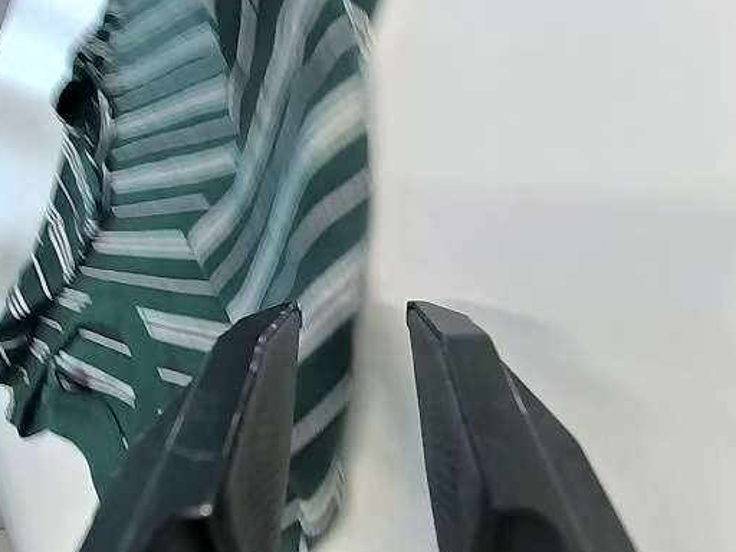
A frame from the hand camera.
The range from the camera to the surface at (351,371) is 5 inches.
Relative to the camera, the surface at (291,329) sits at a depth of 3 inches.
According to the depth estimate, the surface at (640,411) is 4 inches from the camera.
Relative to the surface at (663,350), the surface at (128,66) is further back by 7 inches.
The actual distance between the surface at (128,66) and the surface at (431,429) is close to 12 inches.
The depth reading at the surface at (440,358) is 3 inches.
